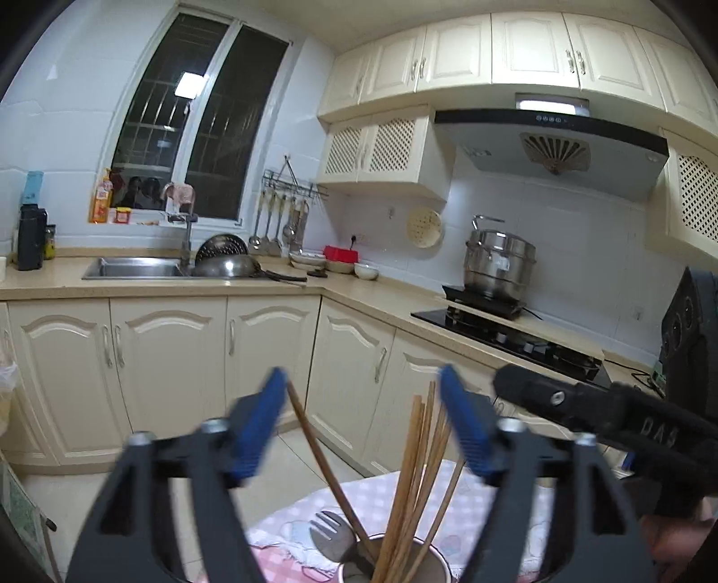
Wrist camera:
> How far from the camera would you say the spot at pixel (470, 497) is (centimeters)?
29.9 cm.
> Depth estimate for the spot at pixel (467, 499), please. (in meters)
0.295 m.
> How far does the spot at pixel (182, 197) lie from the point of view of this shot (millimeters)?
948 mm.
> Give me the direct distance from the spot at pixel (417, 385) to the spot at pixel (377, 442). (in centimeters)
33.8 cm.
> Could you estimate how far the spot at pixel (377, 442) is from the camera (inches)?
39.9 in.
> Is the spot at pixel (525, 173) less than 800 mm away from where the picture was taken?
Nope.
